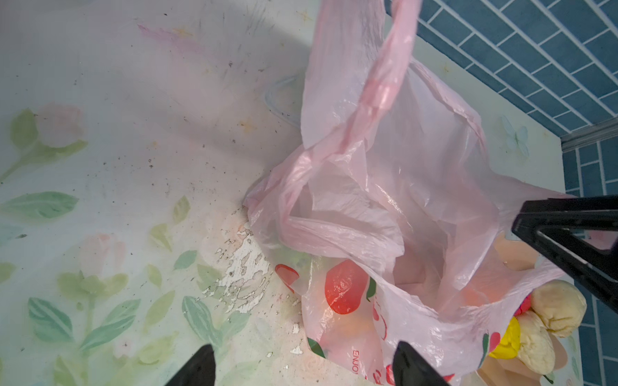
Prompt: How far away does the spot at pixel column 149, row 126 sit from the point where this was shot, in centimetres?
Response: 27.6 cm

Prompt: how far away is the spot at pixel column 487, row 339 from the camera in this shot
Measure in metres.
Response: 0.209 m

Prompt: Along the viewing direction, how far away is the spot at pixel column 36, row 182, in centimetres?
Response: 22.3 cm

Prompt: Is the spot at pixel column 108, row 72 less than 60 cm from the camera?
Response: Yes

